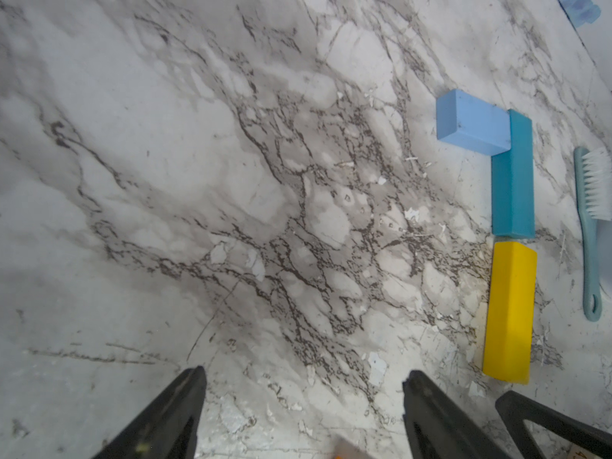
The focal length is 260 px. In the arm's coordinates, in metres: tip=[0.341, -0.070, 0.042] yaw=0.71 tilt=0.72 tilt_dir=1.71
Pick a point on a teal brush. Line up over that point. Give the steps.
Teal brush: pixel (592, 230)
Where the gripper would land: (272, 354)
Offset right in the picture: about 0.331 m
Offset up in the picture: about 0.072 m
Picture right, in the arm's axes = (cos(yaw), sin(yaw)) = (cos(0.71), sin(0.71)) = (0.758, 0.652)
Picture up, in the arm's axes = (-sin(yaw), cos(yaw)) = (-0.652, 0.758)
Move = offset right * picture right + offset up * picture up = 0.331 * (0.758, 0.652) + 0.072 * (-0.652, 0.758) = (0.204, 0.270) m
New position = tip + move = (0.341, -0.070) + (0.204, 0.270) = (0.545, 0.200) m
Distance to move = sqrt(0.204^2 + 0.270^2) = 0.338 m
Already lined up (within 0.02 m)? 0.338 >= 0.02, so no
